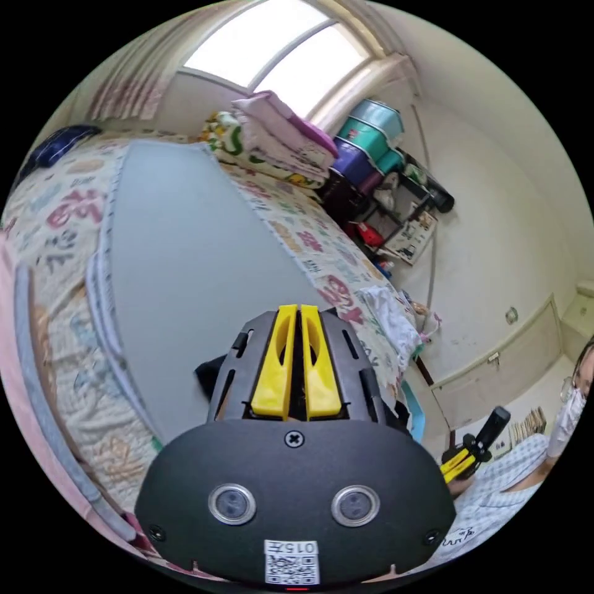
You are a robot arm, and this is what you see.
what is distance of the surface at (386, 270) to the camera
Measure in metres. About 2.28 m.
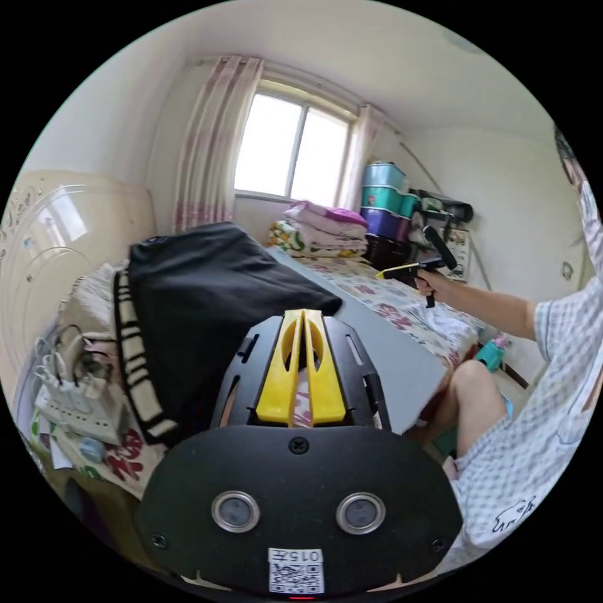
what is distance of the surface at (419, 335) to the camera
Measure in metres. About 0.85 m.
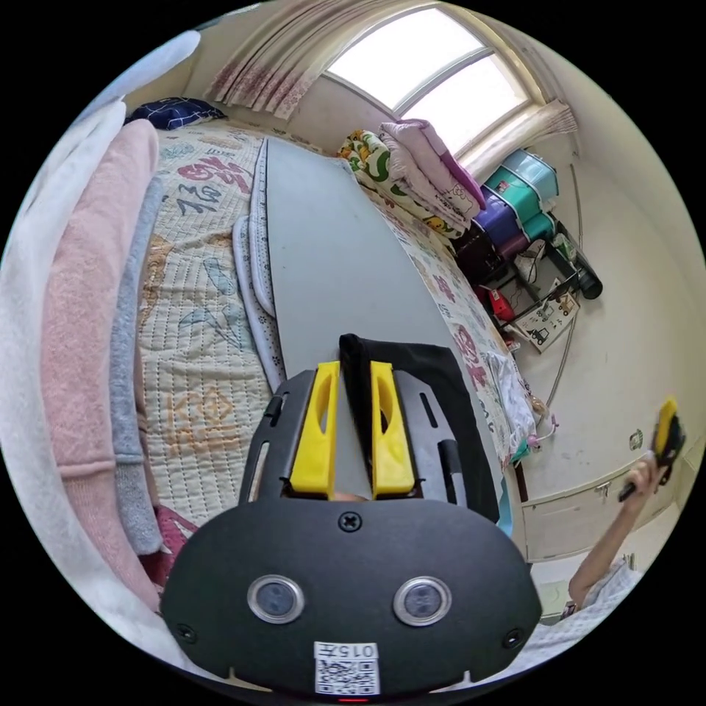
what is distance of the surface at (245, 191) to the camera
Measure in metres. About 0.37 m.
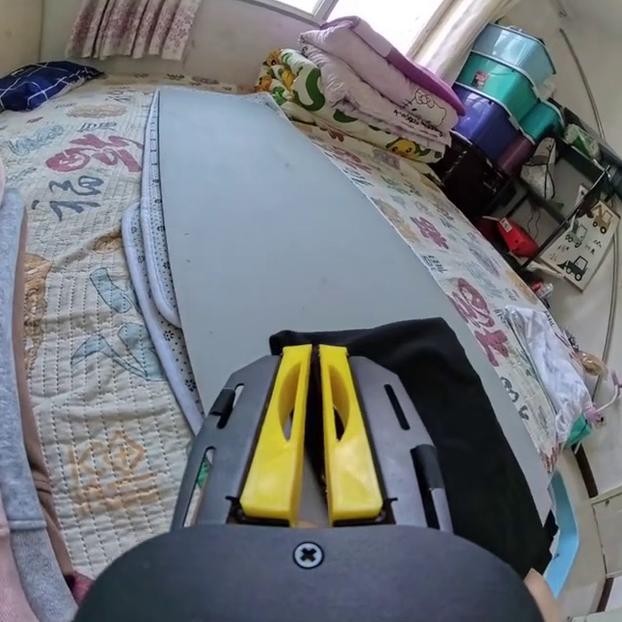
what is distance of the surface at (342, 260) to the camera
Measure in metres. About 0.46 m.
